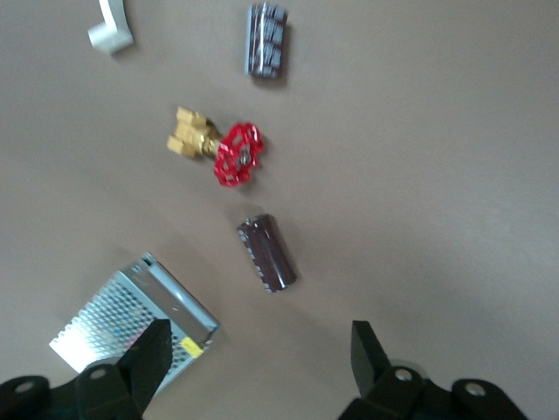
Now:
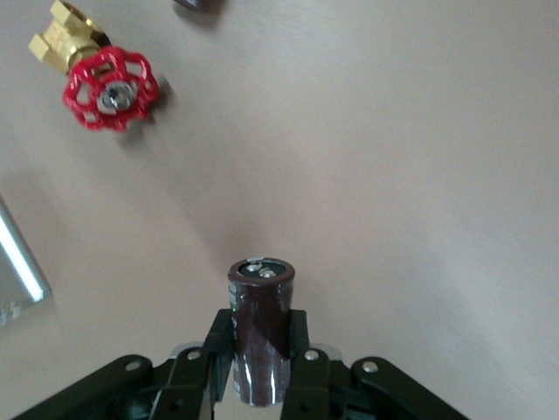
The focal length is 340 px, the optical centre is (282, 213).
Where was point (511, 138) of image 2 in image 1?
[531, 78]
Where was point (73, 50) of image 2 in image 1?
[202, 137]
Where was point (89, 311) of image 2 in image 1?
[254, 327]
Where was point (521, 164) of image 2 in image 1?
[546, 93]
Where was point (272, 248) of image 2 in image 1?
[381, 225]
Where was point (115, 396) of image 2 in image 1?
on the gripper
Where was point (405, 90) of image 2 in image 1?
[439, 75]
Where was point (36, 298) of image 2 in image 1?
[213, 330]
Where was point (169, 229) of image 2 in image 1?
[297, 241]
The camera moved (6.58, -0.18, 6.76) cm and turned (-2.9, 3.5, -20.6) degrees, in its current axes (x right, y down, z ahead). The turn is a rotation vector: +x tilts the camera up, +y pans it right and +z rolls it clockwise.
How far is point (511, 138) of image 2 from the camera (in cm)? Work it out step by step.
Same point in image 1: (531, 78)
Lens distortion: small
With the camera's turn undone = (531, 78) rotated by (2.9, -3.5, 20.6) degrees = (537, 155)
Disparity in x = 537 - 511 = 26 px
Pixels from centre = 537 - 282 = 255 px
Depth = (focal length * move right - pixels from centre * move ahead) / disparity = (340 * 6.58 - 255 * 6.76) / 26 = (2237.2 - 1723.8) / 26 = 513.4 / 26 = 19.7 cm
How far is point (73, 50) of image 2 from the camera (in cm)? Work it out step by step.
Same point in image 1: (202, 137)
Lens distortion: small
With the camera's turn undone = (202, 137) rotated by (2.9, -3.5, 20.6) degrees = (215, 90)
Disparity in x = 215 - 73 = 142 px
Pixels from centre = 215 - 282 = -67 px
Depth = (focal length * move right - pixels from centre * move ahead) / disparity = (340 * 6.58 - (-67) * 6.76) / 142 = (2237.2 - (-452.92)) / 142 = 2690.12 / 142 = 18.9 cm
